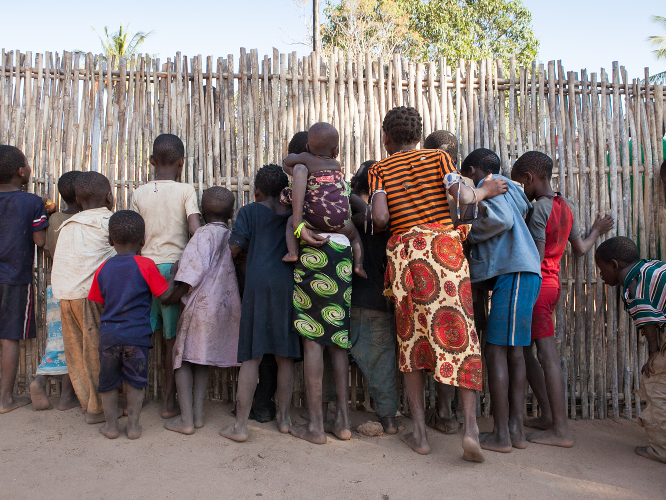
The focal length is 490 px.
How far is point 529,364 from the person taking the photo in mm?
3595

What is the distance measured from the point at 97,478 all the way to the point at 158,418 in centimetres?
85

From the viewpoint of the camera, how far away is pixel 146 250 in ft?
12.4

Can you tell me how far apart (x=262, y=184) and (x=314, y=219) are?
0.58m

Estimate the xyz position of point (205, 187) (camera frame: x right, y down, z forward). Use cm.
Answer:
(-107, -53, 416)

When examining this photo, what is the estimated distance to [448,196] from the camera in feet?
10.1

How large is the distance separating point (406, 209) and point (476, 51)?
15758mm

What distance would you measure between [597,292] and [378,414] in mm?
2087

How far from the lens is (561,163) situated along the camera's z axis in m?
4.15

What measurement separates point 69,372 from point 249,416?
1323 millimetres

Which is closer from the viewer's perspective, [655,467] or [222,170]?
[655,467]

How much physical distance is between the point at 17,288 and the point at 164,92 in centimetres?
195

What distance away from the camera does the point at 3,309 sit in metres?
3.67

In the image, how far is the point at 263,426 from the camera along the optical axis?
3.53 meters

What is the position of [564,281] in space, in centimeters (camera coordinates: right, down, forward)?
(193, 26, 411)

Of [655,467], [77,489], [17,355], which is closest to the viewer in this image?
[77,489]

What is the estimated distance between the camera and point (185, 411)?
338cm

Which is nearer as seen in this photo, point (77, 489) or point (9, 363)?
point (77, 489)

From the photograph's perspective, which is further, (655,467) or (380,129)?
(380,129)

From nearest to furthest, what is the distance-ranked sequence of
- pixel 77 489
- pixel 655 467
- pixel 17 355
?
pixel 77 489 → pixel 655 467 → pixel 17 355

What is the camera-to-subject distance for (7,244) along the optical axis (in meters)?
3.67

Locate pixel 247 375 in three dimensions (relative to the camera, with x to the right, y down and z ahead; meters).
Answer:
(-0.56, 0.82, 3.24)

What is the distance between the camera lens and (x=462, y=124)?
14.1ft
